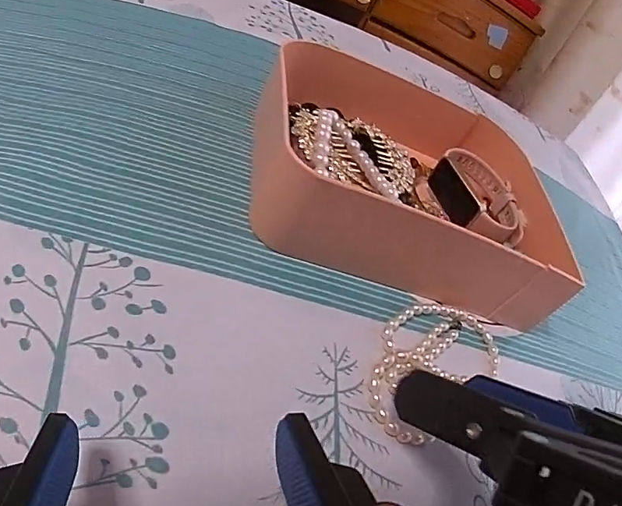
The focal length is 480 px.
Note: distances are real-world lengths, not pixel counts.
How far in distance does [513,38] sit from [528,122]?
49.3 centimetres

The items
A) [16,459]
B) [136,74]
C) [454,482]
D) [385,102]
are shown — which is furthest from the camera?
[385,102]

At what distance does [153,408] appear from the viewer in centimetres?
14.1

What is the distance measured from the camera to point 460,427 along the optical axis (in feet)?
0.476

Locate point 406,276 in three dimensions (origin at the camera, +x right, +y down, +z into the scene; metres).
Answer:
(0.045, 0.010, 0.221)

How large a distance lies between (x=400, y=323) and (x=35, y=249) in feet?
0.509

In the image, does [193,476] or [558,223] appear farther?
[558,223]

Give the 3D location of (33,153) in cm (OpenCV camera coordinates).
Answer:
(-11.7, -4.6, 17.9)

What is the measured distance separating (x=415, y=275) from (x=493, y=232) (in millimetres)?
75

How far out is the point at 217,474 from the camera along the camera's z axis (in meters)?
0.138

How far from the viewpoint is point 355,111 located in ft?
0.966

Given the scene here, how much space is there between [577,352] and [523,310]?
8.2 centimetres

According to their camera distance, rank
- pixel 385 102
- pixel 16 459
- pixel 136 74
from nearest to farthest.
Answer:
pixel 16 459 < pixel 136 74 < pixel 385 102

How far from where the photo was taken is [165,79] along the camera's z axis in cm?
25.4

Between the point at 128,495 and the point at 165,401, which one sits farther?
the point at 165,401

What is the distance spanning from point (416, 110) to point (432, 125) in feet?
0.058

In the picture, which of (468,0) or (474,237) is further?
(468,0)

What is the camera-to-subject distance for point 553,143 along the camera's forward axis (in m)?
0.533

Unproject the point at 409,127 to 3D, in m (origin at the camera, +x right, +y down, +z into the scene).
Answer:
(0.068, -0.082, 0.307)

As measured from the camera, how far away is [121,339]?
0.491 feet

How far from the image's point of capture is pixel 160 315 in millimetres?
163

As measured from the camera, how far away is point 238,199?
0.217m

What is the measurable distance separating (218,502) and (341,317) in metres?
0.093
